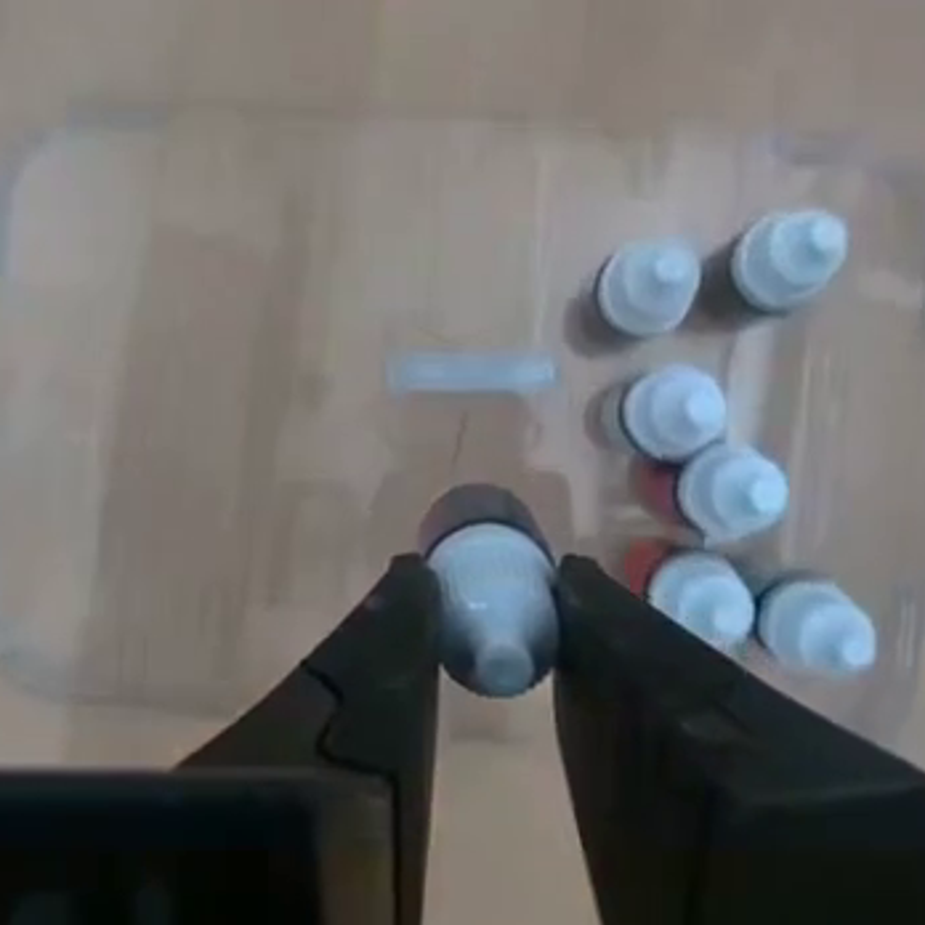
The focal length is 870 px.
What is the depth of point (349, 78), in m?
0.198
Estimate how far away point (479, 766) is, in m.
0.198
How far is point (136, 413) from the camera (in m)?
0.202
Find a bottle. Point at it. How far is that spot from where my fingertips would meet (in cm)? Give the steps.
Where the fingertips would meet: at (489, 626), depth ≈ 10.9 cm
Bottle: at (793, 248), depth ≈ 15.2 cm
Ahead = object depth - fingertip depth = 15.2 - 10.9 = 4.3 cm
Right of the fingertips ≈ 5.8 cm
Down from the fingertips ≈ -5.9 cm
Distance = sqrt(ahead^2 + right^2 + down^2) = sqrt(4.3^2 + 5.8^2 + (-5.9)^2) = 9.3 cm
